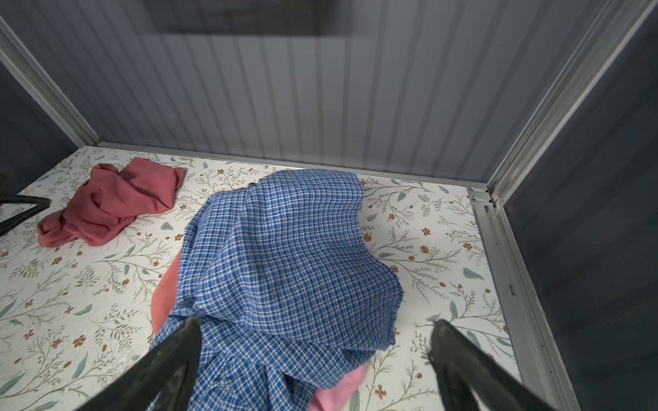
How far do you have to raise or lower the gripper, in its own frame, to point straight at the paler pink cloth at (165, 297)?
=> Down: 6.2 in.
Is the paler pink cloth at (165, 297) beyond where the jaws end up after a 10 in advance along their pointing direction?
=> No.
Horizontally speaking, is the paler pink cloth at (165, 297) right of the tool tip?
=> No.
